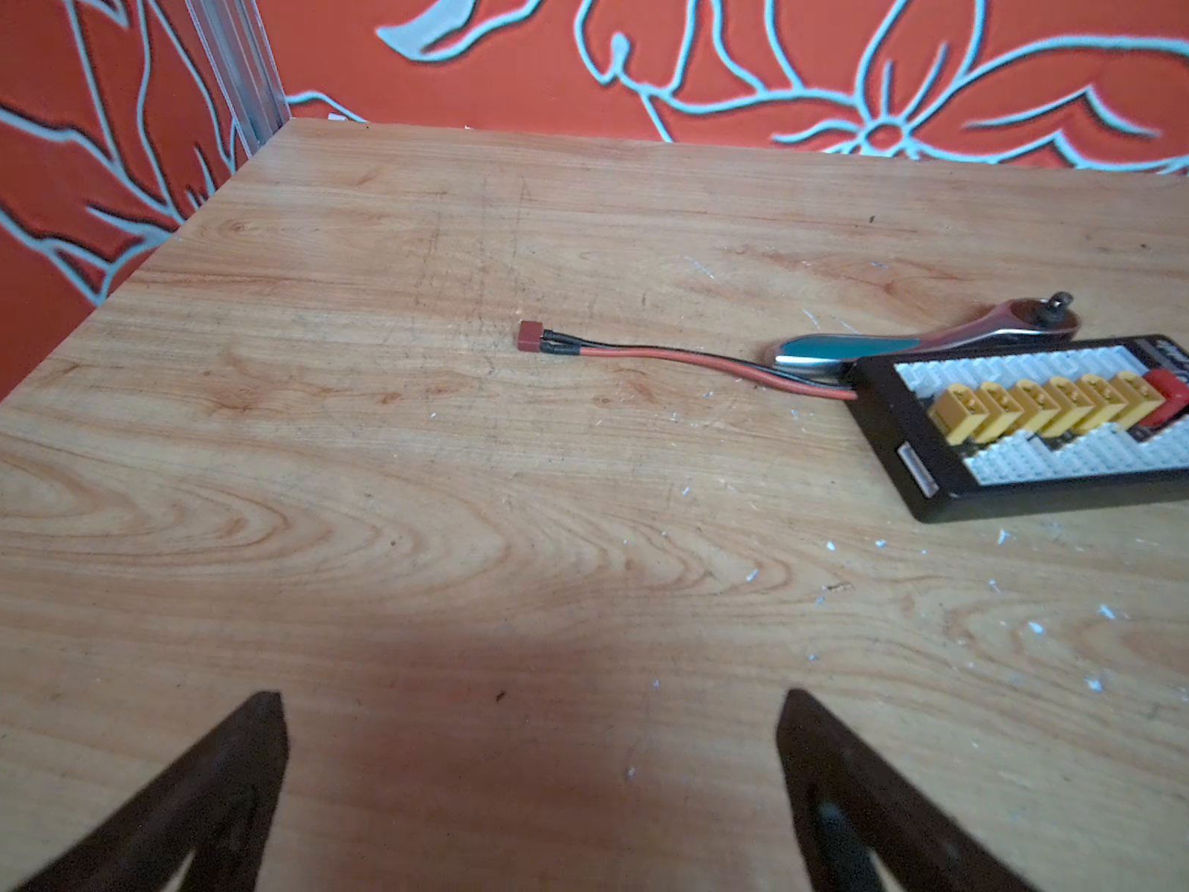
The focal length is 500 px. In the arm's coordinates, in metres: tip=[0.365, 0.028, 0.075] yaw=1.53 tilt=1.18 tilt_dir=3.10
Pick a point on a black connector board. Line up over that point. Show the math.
Black connector board: at (1070, 481)
Where the gripper would land: (530, 773)
Gap right in the image ≈ 0.195 m
Gap up in the image ≈ 0.079 m
Image right, in the arm's axes = (cos(yaw), sin(yaw)) = (cos(1.53), sin(1.53)) = (0.041, 0.999)
Image up, in the arm's axes = (-sin(yaw), cos(yaw)) = (-0.999, 0.041)
Move = gap right × image right + gap up × image up = 0.195 × (0.041, 0.999) + 0.079 × (-0.999, 0.041) = (-0.071, 0.198) m
Target = tip + move = (0.365, 0.028) + (-0.071, 0.198) = (0.294, 0.226) m
Length of the move = √((-0.071)² + 0.198²) = 0.210 m
Lined up before moving (within 0.02 m)? 0.210 ≥ 0.02, so no
